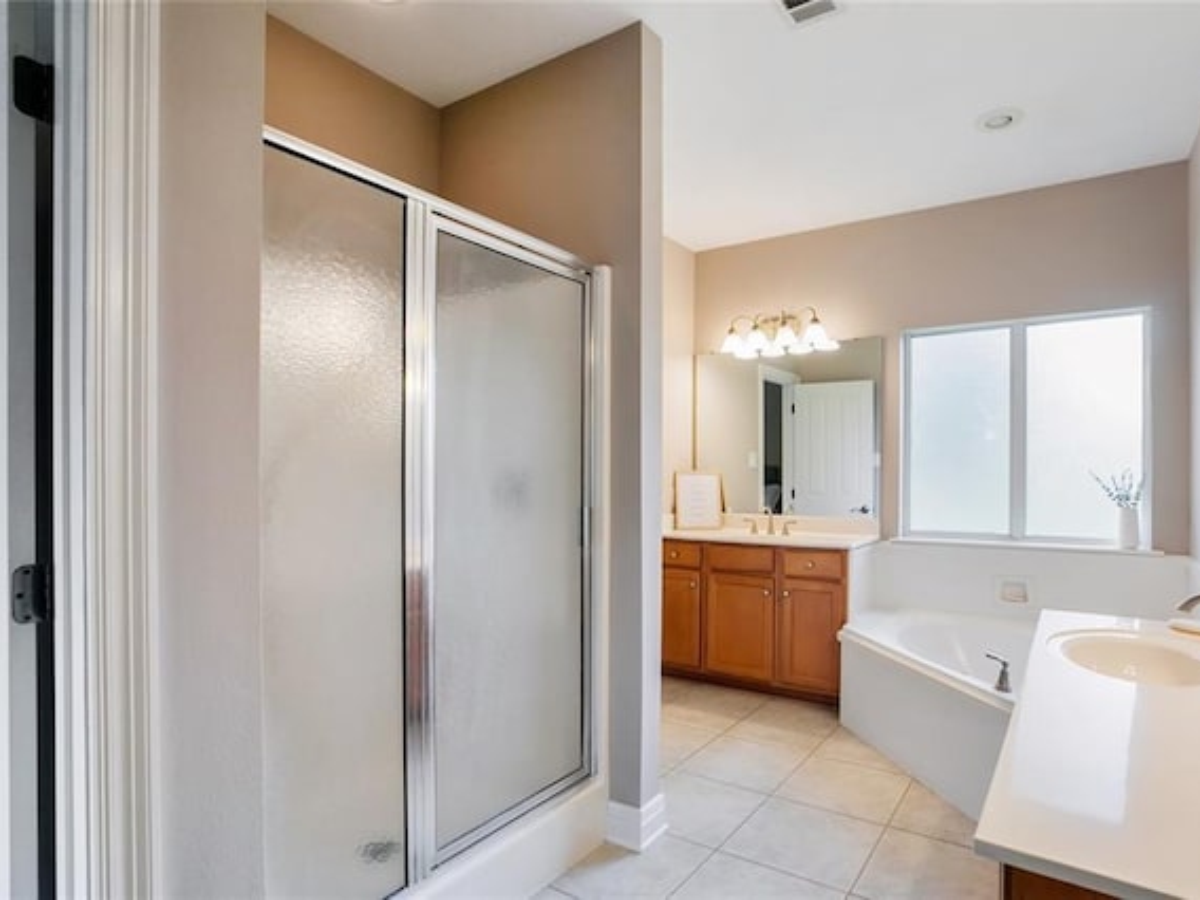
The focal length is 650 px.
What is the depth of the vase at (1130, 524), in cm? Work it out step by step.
Edges: (1129, 505), (1129, 550)
Actual size ≈ 22.2 cm
Size in pixels = 550 − 505 = 45 px
Depth = focal length × actual size / size in pixels = 650 × 22.2 / 45 = 320.7 cm
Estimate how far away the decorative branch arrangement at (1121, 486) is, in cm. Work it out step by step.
Edges: (1092, 480), (1144, 480)
Actual size ≈ 26.6 cm
Size in pixels = 1144 − 1092 = 52 px
Depth = focal length × actual size / size in pixels = 650 × 26.6 / 52 = 332.5 cm
